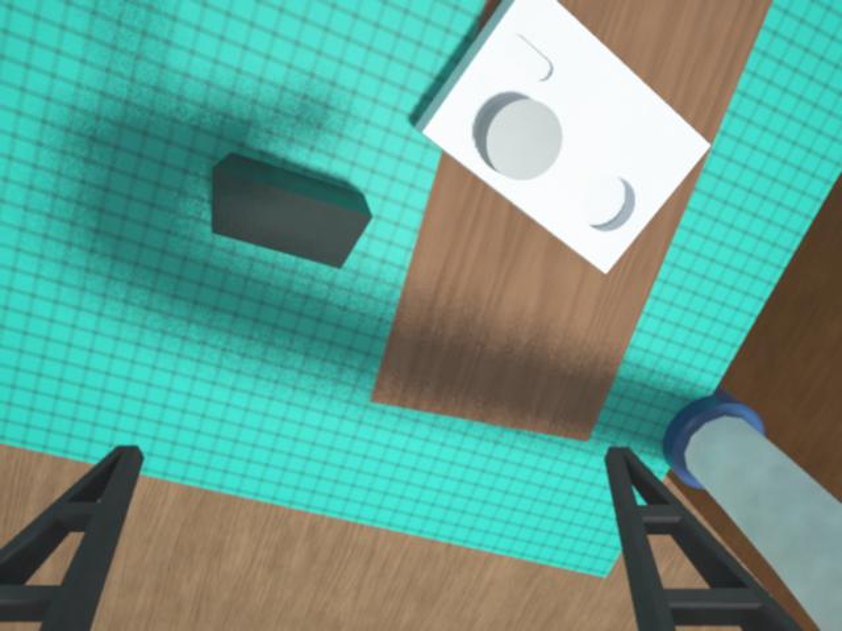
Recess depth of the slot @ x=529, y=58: 0.7 cm
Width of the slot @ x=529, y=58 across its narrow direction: 1.5 cm
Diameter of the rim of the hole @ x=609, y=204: 4.0 cm
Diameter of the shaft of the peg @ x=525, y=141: 5.0 cm
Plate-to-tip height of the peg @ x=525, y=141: 2.8 cm
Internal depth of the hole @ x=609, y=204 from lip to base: 1.6 cm
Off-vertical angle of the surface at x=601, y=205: 90°
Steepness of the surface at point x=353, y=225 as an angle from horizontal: 55°
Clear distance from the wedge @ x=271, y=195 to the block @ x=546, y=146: 5.9 cm
